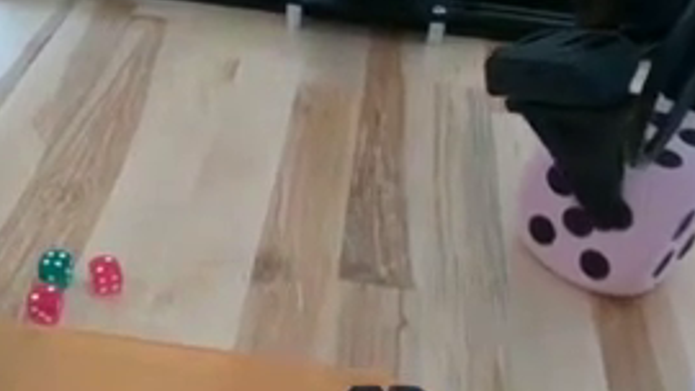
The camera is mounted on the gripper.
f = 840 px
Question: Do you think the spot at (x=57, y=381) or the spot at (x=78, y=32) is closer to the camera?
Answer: the spot at (x=57, y=381)

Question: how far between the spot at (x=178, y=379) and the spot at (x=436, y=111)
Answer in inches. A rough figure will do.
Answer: 13 inches

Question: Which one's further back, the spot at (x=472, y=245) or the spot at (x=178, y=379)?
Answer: the spot at (x=472, y=245)

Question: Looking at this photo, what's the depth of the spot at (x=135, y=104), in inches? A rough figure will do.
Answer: 21 inches

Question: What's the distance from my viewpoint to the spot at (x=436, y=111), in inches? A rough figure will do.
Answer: 22 inches

